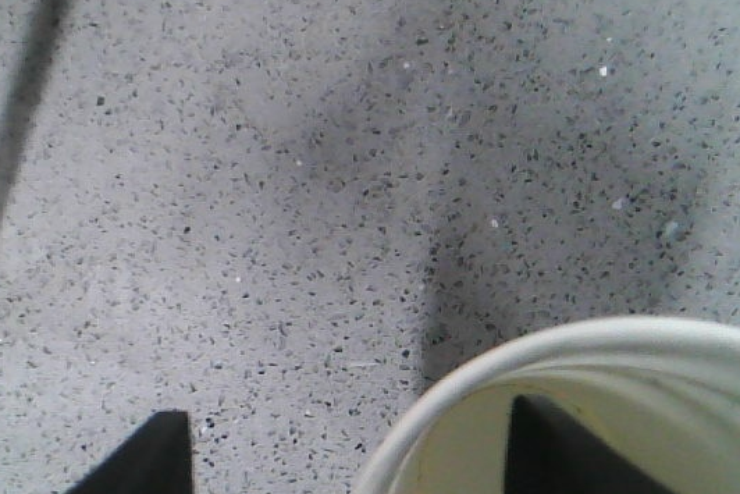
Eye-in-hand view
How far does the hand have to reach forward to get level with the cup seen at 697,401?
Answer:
17 millimeters
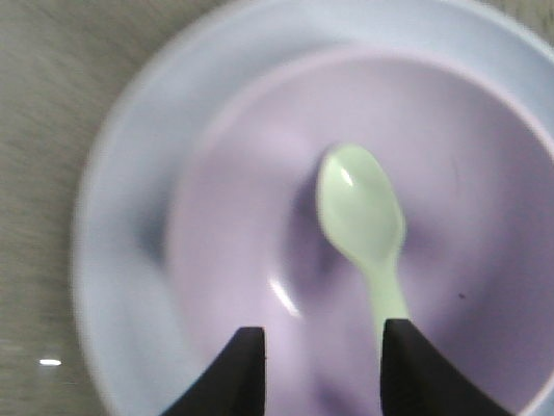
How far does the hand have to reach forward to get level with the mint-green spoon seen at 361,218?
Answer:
89 millimeters
